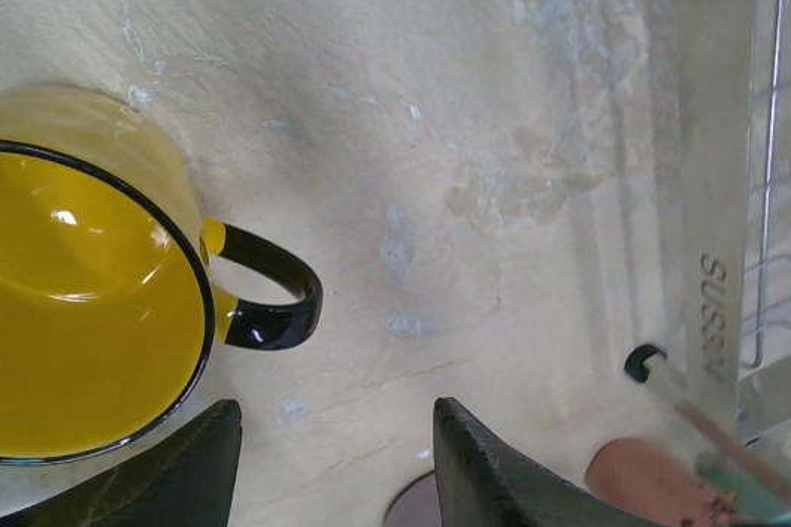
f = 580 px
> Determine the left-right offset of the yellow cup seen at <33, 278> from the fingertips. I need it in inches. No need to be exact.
left by 4 inches
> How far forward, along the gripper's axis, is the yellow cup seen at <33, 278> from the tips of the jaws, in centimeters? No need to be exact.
approx. 7 centimeters
